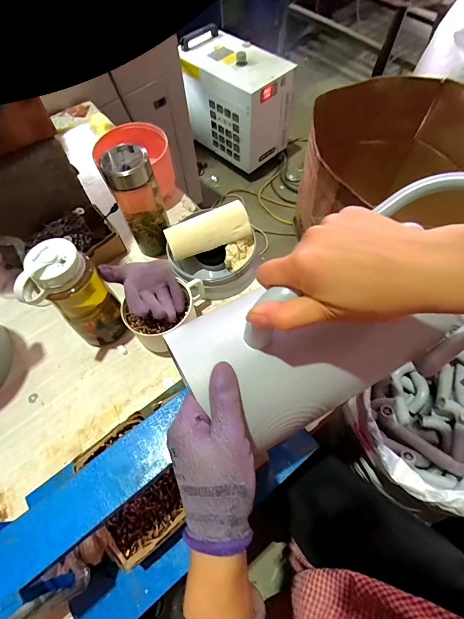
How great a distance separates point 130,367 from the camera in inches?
21.38

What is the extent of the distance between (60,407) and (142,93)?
3.220 ft

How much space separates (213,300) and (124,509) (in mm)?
333

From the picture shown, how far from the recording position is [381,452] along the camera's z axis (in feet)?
1.871

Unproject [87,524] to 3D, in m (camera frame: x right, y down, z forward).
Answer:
(-0.139, 0.206, 0.321)

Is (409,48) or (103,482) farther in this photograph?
(409,48)

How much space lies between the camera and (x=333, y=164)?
1.407m

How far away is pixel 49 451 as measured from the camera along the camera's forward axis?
485 mm

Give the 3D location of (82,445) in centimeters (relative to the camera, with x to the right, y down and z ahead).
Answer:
(-21.8, 19.8, 48.7)

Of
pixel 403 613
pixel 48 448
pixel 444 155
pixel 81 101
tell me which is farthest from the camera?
pixel 444 155

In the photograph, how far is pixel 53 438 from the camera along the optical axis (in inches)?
19.40

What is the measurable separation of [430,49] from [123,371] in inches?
80.26

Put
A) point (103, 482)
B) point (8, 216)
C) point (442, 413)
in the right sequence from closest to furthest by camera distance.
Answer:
point (103, 482), point (8, 216), point (442, 413)

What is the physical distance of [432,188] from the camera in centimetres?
41.5

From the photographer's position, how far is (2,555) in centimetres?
28.3

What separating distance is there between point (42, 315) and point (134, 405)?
25.1 cm

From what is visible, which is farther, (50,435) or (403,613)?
(50,435)

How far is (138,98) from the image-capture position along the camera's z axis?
1047 millimetres

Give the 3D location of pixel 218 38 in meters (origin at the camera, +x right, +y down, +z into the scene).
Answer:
(-0.060, -1.219, 1.501)

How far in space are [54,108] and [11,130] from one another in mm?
506

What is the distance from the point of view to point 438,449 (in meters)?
0.662

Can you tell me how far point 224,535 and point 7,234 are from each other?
1.992 feet

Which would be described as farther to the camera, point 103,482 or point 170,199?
point 170,199
